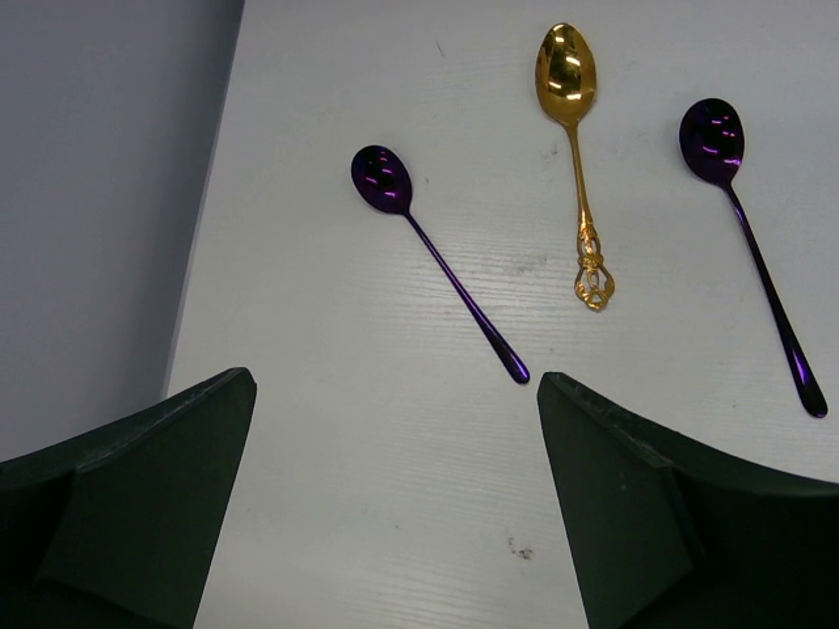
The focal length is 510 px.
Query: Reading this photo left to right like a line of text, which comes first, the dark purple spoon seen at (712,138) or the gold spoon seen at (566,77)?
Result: the gold spoon
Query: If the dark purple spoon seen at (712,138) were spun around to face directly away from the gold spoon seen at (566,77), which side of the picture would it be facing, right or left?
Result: right
